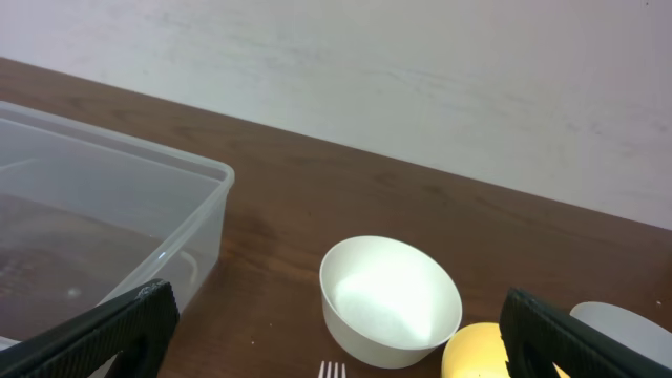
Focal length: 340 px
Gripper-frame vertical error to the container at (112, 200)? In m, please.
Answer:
0.08 meters down
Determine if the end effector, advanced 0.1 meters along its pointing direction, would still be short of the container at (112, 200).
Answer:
yes
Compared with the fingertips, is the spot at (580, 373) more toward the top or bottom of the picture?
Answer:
bottom
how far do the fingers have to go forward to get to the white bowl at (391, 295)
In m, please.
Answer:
0.19 meters
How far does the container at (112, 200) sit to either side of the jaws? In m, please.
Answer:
0.22 meters to the left
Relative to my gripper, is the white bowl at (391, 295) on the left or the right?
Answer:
right
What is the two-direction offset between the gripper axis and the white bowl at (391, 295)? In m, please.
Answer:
0.06 meters to the right, 0.16 meters down
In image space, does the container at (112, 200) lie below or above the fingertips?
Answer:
above
